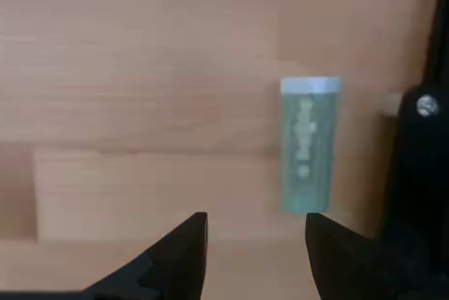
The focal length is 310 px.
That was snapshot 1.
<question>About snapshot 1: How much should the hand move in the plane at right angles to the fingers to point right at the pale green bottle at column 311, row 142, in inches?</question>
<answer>Move 1.1 in to the right and 0.7 in up.</answer>
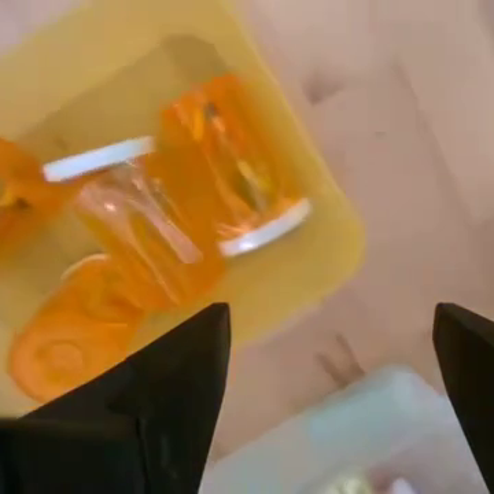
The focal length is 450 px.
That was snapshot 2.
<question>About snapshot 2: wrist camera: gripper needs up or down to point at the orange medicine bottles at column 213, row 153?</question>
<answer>Up.</answer>
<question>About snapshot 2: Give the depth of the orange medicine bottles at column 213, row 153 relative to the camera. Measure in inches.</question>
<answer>Somewhere near 6.6 in.</answer>
